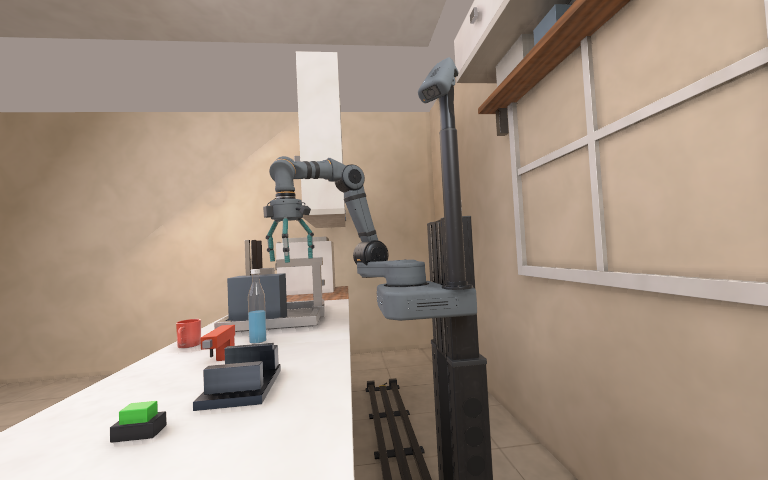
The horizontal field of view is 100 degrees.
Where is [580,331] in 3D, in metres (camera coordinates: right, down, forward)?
(0.961, 0.448, 1.593)

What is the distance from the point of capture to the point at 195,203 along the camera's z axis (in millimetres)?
3772

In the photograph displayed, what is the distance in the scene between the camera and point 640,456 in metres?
1.288

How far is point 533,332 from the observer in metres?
2.003

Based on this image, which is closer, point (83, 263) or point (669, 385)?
point (669, 385)

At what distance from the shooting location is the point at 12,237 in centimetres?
354.6

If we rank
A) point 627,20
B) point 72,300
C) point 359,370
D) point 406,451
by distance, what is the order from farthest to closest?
1. point 72,300
2. point 359,370
3. point 406,451
4. point 627,20

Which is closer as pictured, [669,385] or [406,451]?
[669,385]

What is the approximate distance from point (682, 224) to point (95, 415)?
1.704 meters

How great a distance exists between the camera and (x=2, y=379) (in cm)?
348.1

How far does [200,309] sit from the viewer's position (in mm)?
3732

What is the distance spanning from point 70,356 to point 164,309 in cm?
107.0

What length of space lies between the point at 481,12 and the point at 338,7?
254.2cm

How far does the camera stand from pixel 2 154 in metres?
3.567

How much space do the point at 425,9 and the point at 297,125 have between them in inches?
78.00

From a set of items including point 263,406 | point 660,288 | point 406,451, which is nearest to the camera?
point 263,406

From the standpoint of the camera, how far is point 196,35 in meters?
3.967

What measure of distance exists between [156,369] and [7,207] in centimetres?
436.9

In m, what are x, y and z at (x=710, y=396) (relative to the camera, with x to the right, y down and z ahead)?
(1.028, 0.493, 1.025)

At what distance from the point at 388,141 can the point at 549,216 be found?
8.717ft

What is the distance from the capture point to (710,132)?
992 millimetres

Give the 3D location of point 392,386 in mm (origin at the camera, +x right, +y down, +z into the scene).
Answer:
(74, 1270, 2822)
